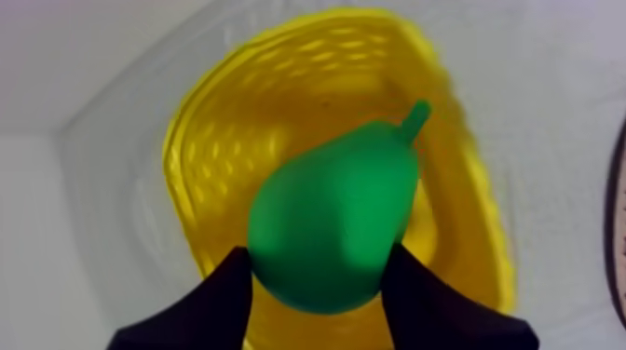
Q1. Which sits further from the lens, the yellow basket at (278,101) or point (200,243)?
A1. The yellow basket at (278,101).

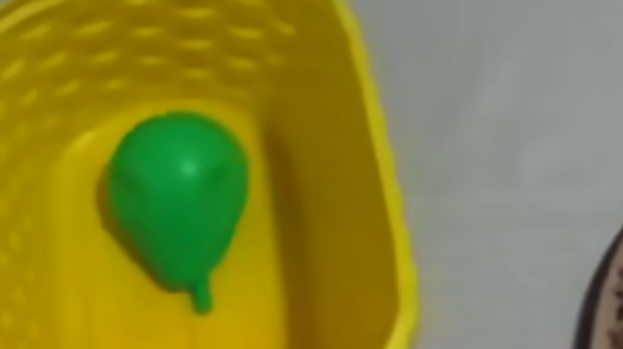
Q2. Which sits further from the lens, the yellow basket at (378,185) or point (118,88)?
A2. Point (118,88).

